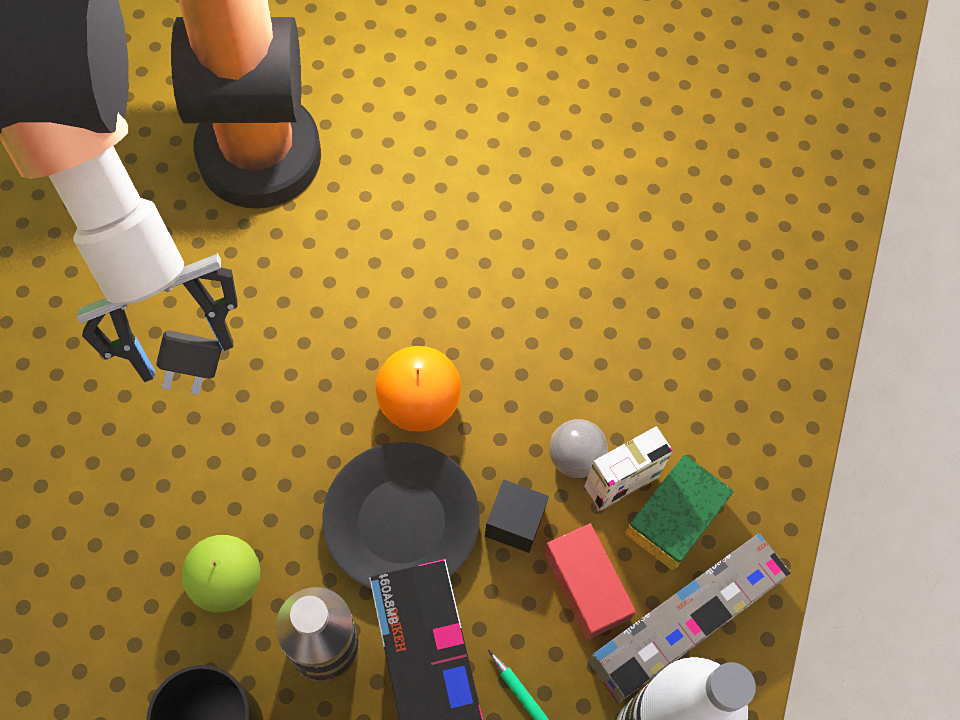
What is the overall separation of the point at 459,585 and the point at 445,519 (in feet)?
0.212

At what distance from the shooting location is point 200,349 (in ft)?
2.887

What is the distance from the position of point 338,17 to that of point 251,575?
2.216 feet

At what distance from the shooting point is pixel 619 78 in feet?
4.437

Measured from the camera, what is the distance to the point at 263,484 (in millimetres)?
1141

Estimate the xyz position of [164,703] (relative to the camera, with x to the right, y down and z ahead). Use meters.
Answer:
(-0.268, 0.292, 0.998)

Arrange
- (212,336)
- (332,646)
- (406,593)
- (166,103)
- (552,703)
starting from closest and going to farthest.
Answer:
(406,593) < (332,646) < (552,703) < (212,336) < (166,103)

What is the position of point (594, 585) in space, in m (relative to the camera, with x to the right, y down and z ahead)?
(0.105, 0.206, 1.076)

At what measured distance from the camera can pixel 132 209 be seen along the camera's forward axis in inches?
32.07

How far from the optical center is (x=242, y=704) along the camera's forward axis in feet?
3.455

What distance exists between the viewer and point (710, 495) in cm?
111.3

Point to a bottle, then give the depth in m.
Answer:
[318,634], 0.959 m

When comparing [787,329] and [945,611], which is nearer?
[787,329]

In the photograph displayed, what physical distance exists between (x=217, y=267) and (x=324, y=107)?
0.518 metres

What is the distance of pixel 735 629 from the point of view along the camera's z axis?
1100mm

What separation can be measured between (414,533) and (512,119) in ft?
1.612

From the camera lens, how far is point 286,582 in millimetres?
1103

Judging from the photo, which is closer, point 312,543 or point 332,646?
point 332,646

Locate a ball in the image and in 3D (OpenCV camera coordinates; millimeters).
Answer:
[577, 447], at (92, 83, 1109)
